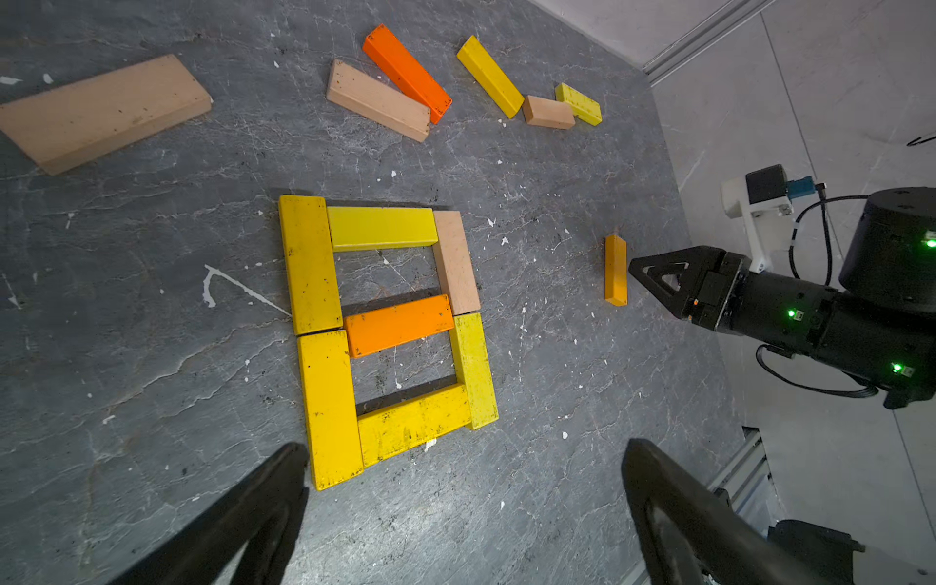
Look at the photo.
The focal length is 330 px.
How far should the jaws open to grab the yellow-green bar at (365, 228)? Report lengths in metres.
0.03
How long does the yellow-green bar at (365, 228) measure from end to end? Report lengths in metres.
0.09
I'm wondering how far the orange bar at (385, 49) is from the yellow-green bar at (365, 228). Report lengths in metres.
0.17
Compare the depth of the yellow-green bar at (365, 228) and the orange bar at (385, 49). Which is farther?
orange bar
